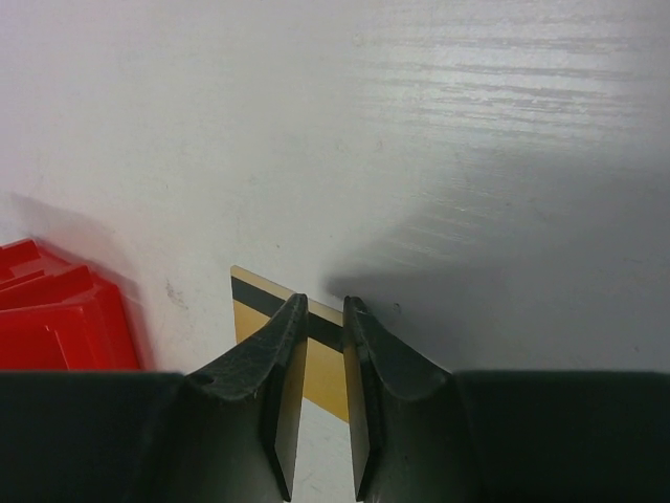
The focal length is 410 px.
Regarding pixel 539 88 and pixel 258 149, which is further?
pixel 258 149

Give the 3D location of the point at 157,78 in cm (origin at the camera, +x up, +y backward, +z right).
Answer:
(7.0, -16.6, -7.1)

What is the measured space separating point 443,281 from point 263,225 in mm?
74

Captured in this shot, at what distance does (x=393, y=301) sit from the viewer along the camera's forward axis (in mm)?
137

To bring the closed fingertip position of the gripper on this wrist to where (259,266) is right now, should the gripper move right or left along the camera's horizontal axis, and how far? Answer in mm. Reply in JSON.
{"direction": "left", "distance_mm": 28}

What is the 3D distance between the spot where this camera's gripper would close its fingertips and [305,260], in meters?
0.017

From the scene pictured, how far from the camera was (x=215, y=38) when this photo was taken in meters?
0.140

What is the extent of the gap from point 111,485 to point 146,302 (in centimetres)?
24.4

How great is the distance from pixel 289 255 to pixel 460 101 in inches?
3.32

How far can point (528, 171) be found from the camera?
3.85 inches

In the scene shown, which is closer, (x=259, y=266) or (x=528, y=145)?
(x=528, y=145)

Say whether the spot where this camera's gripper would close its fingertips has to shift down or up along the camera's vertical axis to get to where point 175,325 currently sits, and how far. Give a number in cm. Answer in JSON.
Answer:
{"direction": "down", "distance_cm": 2.5}

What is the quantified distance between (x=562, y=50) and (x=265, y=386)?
0.291 ft

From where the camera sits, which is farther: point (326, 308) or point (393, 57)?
point (326, 308)

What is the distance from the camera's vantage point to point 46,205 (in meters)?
0.289

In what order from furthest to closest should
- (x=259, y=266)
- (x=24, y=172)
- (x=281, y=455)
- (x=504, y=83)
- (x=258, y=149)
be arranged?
(x=24, y=172)
(x=259, y=266)
(x=258, y=149)
(x=504, y=83)
(x=281, y=455)

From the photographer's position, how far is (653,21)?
0.249 ft

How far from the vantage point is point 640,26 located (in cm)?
7.7

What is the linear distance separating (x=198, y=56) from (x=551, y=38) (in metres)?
0.116

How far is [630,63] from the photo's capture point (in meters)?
0.080

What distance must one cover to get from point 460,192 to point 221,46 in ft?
0.311

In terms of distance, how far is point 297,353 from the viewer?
107 mm

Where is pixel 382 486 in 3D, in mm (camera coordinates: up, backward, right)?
(-39, -67, 8)

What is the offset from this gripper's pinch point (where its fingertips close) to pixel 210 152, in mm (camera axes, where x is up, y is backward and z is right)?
(58, -14, -46)

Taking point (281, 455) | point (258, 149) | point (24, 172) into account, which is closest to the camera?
point (281, 455)

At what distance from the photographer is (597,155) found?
88mm

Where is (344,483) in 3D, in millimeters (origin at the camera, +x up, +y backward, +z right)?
(-110, -193, 6)
